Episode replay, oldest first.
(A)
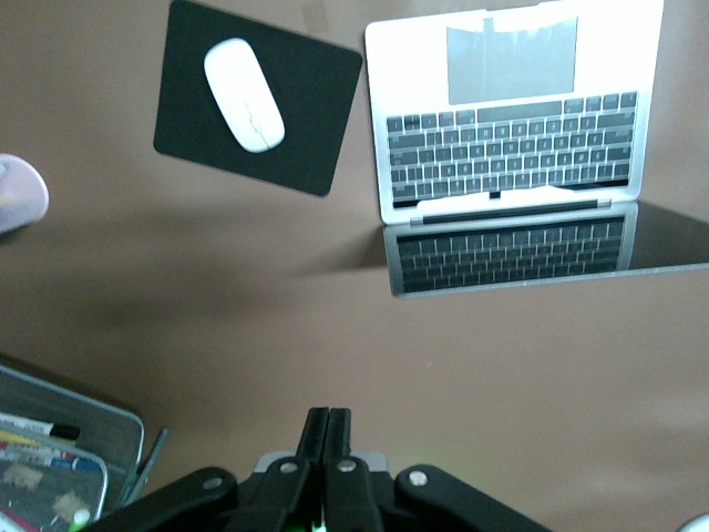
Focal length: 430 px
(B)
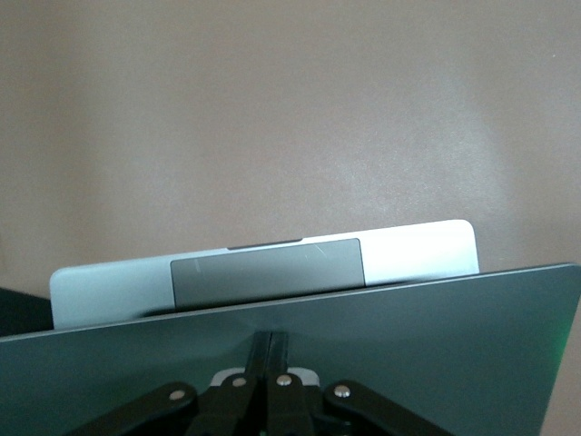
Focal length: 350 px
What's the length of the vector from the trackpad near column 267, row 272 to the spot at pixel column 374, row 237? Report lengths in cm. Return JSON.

{"answer_cm": 8.1}

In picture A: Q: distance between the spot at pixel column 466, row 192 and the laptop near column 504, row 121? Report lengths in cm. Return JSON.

{"answer_cm": 8.5}

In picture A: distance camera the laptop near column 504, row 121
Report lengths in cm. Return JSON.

{"answer_cm": 46.8}

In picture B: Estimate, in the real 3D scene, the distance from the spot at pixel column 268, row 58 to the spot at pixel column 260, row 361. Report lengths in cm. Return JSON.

{"answer_cm": 21.9}

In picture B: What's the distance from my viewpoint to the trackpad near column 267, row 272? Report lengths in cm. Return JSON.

{"answer_cm": 24.9}

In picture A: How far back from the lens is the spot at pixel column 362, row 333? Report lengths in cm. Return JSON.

{"answer_cm": 56.5}

